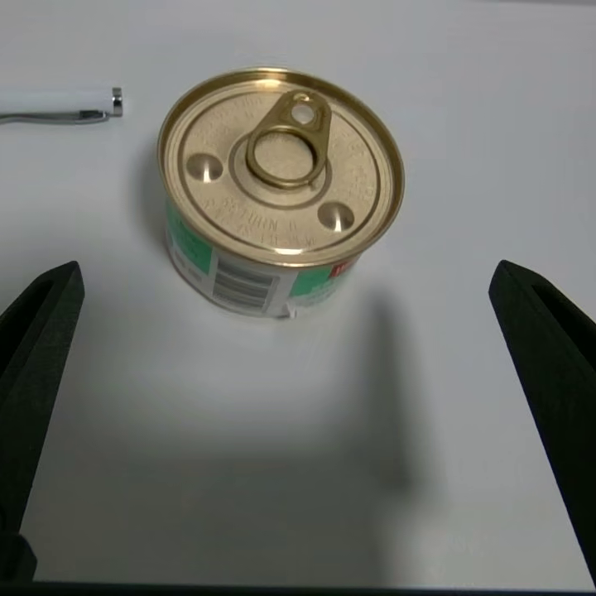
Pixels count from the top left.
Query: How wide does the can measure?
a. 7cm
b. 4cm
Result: a. 7cm
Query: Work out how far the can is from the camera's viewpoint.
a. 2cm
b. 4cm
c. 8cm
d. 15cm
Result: d. 15cm
